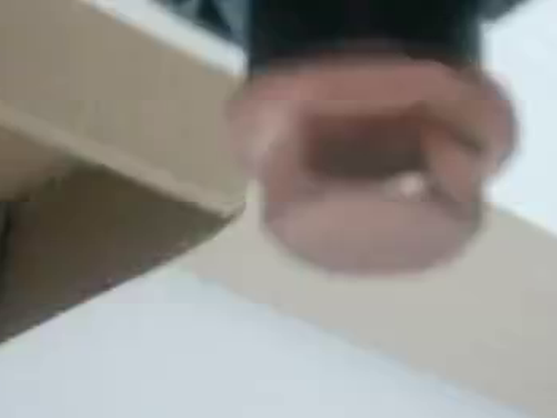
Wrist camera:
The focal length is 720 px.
Input: How much distance lies between pixel (365, 124) and pixel (414, 142), point to point? Give it in metres. No need to be exact.
Output: 0.01 m
Input: distance pixel (449, 226) and pixel (383, 7)
Give it in metres. No need to be exact.
Output: 0.04 m
Input: Give the 3D distance separating pixel (318, 73) and pixel (351, 116). Give it in metres. No need to be exact.
Output: 0.01 m
Input: Compute the depth of pixel (318, 73) in camera coordinates. Give it in metres. No need to be exact.
Output: 0.11 m
Input: Depth reading at pixel (348, 91)? Give it in metres. No need to be exact.
Output: 0.11 m
Input: Looking at this photo, what's the depth of pixel (351, 116)? Give it in metres. No need to be exact.
Output: 0.12 m
